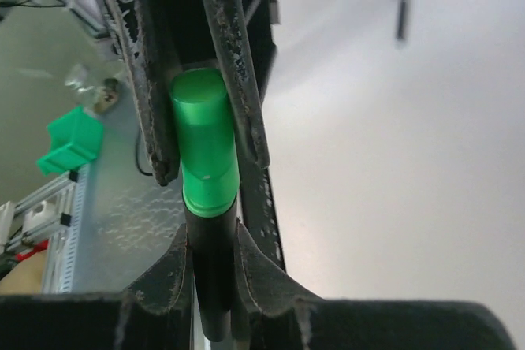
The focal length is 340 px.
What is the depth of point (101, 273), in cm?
64.8
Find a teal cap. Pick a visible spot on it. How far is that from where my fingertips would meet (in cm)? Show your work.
Where the fingertips would meet: pixel (215, 227), depth ≈ 14.9 cm
Teal cap: pixel (201, 106), depth ≈ 8.8 cm
Ahead = object depth − fingertip depth = 8.8 − 14.9 = -6.1 cm
Right of the fingertips ≈ -0.3 cm
Down from the fingertips ≈ -3.8 cm
Straight-line distance = √(ahead² + right² + down²) = √((-6.1)² + (-0.3)² + (-3.8)²) = 7.2 cm
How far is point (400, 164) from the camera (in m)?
0.40
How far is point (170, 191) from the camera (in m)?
0.62
